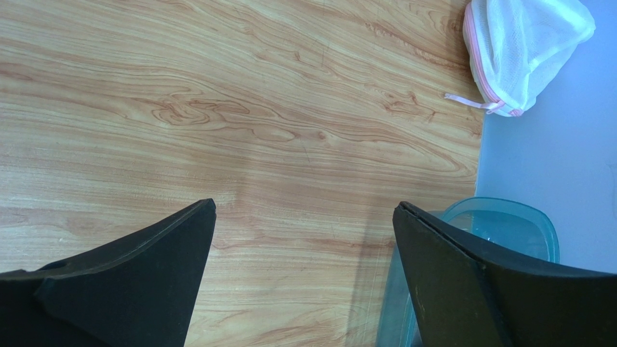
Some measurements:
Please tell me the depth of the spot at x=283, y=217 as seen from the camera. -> 12 inches.
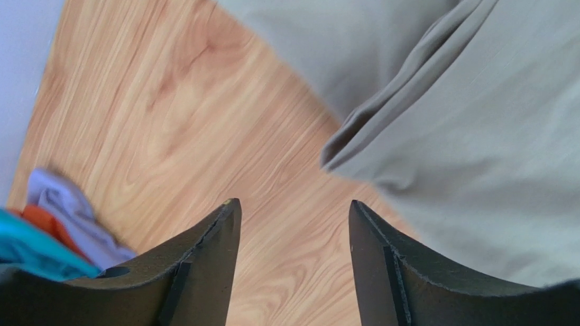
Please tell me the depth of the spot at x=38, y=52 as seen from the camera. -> 13 inches.
